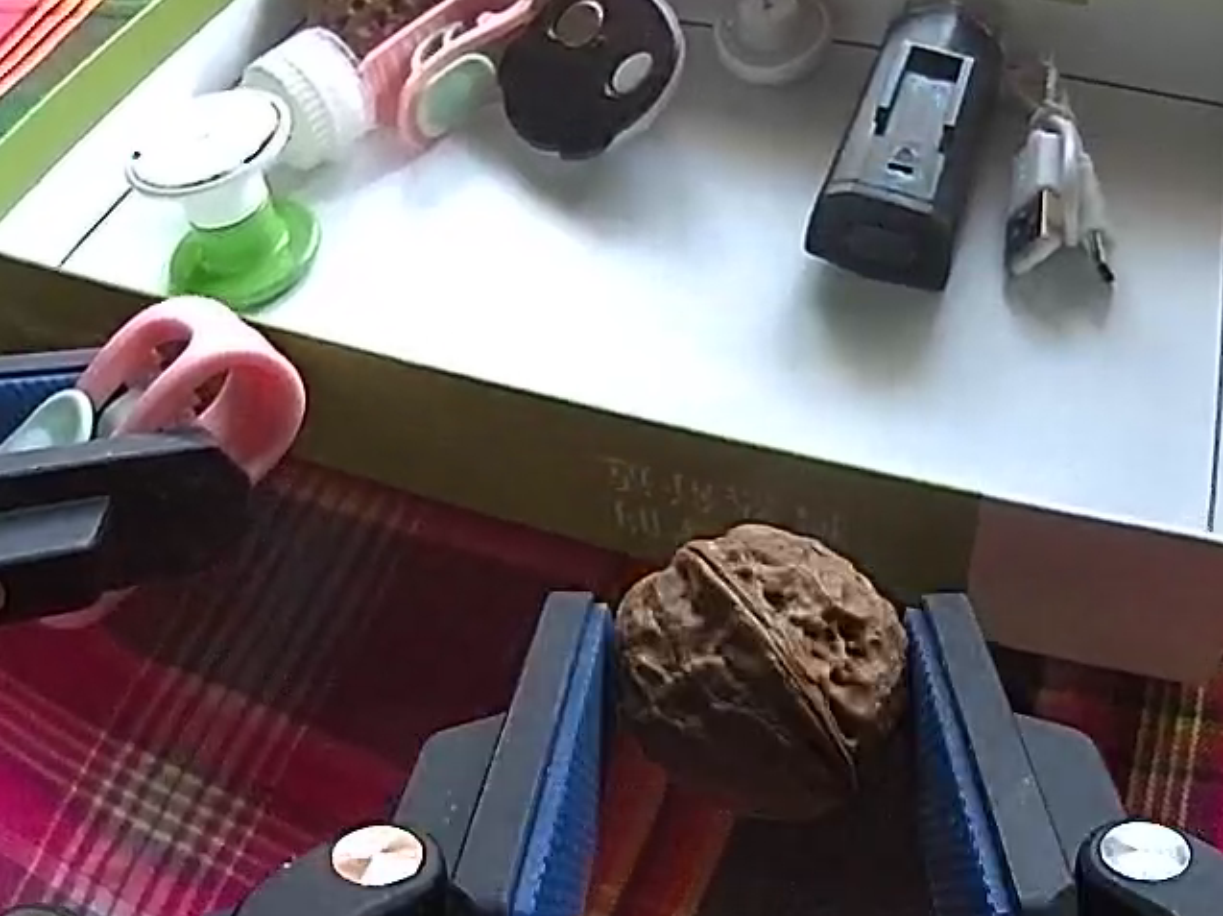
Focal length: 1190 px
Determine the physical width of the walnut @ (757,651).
2.9cm
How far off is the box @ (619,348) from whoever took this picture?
20.8cm
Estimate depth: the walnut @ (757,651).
10.7cm
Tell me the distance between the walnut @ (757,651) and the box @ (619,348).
10.8cm
